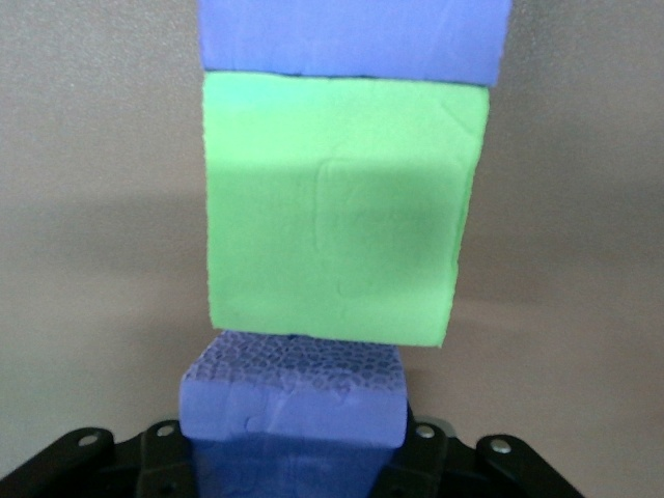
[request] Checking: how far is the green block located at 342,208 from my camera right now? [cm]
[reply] 8.7 centimeters.
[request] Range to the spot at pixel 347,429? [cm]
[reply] 10.2 centimeters.
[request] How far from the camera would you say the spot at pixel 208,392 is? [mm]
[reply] 102 millimeters.
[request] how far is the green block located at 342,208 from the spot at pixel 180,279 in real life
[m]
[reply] 0.102 meters.
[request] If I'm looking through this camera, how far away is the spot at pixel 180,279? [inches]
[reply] 6.4 inches.
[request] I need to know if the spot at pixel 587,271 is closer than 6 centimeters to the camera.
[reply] No.
